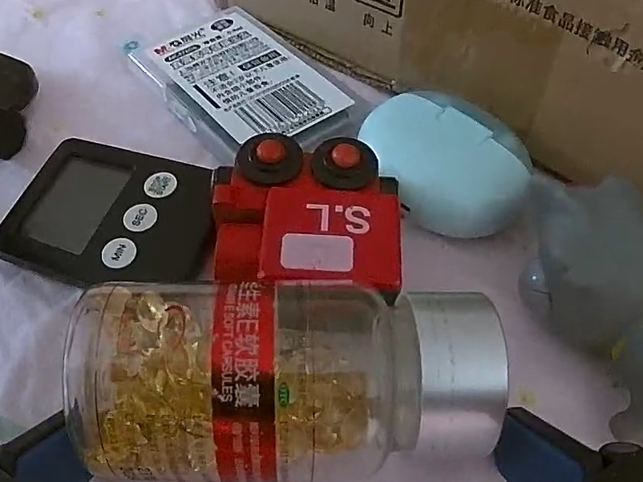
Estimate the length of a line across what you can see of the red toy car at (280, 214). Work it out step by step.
Real size ≈ 5.0 cm
Edges: (213, 210), (399, 221)
Size in pixels = √((399 − 213)² + (221 − 210)²) = 186 px
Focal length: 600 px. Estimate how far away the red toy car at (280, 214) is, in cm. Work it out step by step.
Distance = focal length × real size / size in pixels = 600 × 5.0 / 186 = 16.1 cm
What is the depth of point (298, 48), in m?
0.232
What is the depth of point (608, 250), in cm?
13.6
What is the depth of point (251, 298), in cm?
12.1
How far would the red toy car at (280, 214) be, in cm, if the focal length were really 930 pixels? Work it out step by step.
Distance = focal length × real size / size in pixels = 930 × 5.0 / 186 = 25.0 cm
